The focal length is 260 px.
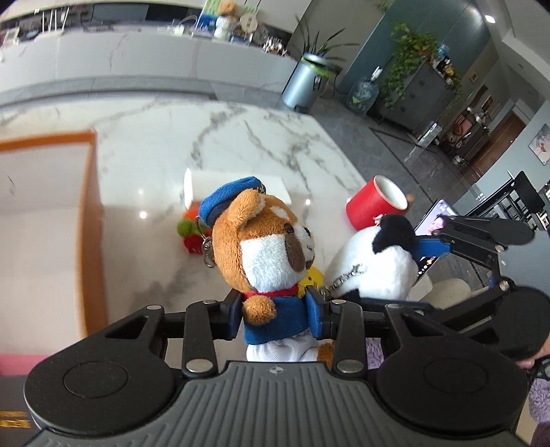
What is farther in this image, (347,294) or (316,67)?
(316,67)

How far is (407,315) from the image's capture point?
0.269 feet

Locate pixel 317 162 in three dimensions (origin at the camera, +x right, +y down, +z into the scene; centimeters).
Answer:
(9.3, -14.8, 54.8)

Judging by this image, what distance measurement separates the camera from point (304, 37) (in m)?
1.624

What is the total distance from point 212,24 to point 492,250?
1.917 metres

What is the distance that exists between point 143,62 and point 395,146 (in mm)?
2361

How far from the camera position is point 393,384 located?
49 millimetres

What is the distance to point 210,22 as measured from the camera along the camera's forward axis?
128.0cm

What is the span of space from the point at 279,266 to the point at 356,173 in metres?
0.534

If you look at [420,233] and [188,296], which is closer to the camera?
[188,296]

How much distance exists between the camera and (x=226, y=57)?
140.5 centimetres

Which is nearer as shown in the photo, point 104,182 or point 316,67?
point 104,182

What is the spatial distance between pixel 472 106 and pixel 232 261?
5.401 m

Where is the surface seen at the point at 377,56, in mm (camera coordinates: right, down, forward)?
(1040, -1749, 2019)

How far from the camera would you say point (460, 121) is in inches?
141.97

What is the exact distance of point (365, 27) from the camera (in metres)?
1.708

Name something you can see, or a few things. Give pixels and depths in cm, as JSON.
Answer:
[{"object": "sailor-capped plush dog", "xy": [265, 241], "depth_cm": 12.9}, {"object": "marble tabletop", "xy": [241, 138], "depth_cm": 48.5}]

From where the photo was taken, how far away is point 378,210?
403 millimetres
